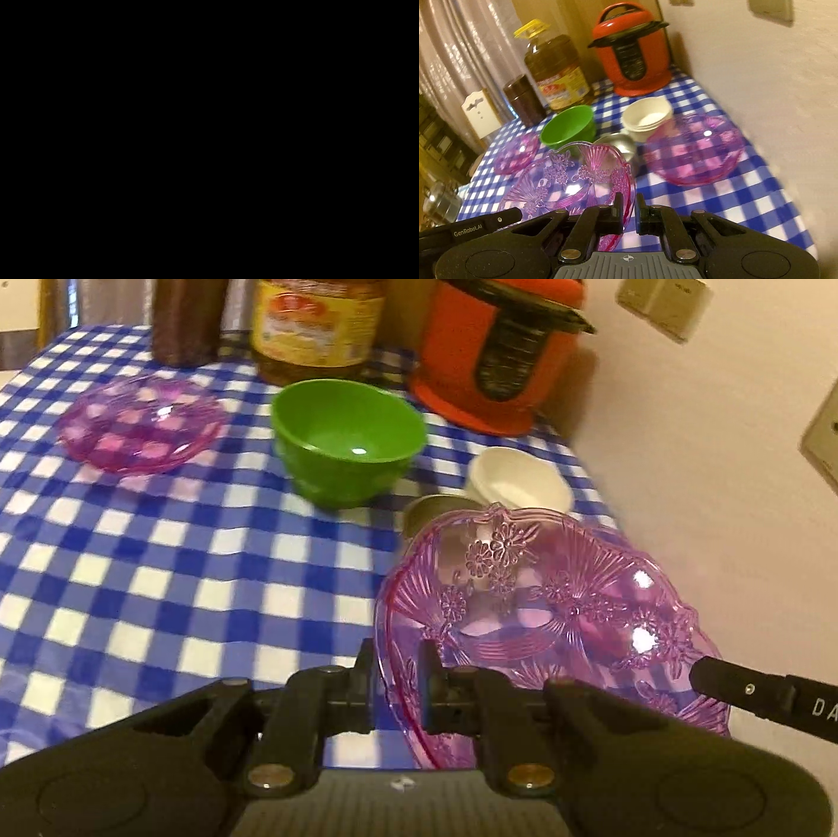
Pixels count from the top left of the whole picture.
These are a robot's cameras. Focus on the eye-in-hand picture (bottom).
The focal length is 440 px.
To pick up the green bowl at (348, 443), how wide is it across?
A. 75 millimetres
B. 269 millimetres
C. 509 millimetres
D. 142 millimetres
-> D
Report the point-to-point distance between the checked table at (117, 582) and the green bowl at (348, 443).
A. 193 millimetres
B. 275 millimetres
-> B
